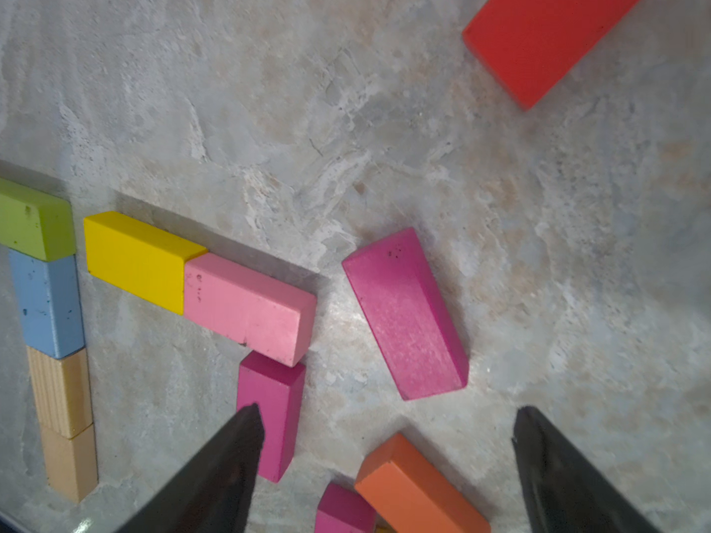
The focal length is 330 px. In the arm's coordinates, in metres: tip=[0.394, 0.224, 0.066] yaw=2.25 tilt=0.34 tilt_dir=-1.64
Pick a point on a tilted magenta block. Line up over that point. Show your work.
Tilted magenta block: at (404, 312)
Where the gripper would land: (421, 351)
Offset right in the picture ≈ -0.007 m
Offset up in the picture ≈ 0.015 m
Picture right, in the arm's axes = (cos(yaw), sin(yaw)) = (cos(2.25), sin(2.25)) = (-0.628, 0.778)
Picture up, in the arm's axes = (-sin(yaw), cos(yaw)) = (-0.778, -0.628)
Move = offset right × picture right + offset up × picture up = -0.007 × (-0.628, 0.778) + 0.015 × (-0.778, -0.628) = (-0.007, -0.015) m
Goal = tip + move = (0.394, 0.224) + (-0.007, -0.015) = (0.387, 0.209) m
Length of the move = √((-0.007)² + (-0.015)²) = 0.017 m
Lined up already (within 0.02 m)? 0.017 < 0.02, so yes
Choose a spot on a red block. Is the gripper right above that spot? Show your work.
Red block: at (567, 10)
Where the gripper would land: (421, 351)
Offset right in the picture ≈ 0.040 m
Offset up in the picture ≈ 0.108 m
Picture right, in the arm's axes = (cos(yaw), sin(yaw)) = (cos(2.25), sin(2.25)) = (-0.628, 0.778)
Picture up, in the arm's axes = (-sin(yaw), cos(yaw)) = (-0.778, -0.628)
Move = offset right × picture right + offset up × picture up = 0.040 × (-0.628, 0.778) + 0.108 × (-0.778, -0.628) = (-0.109, -0.037) m
Goal = tip + move = (0.394, 0.224) + (-0.109, -0.037) = (0.285, 0.187) m
Length of the move = √((-0.109)² + (-0.037)²) = 0.115 m
Lined up (within 0.02 m)? 0.115 ≥ 0.02, so no
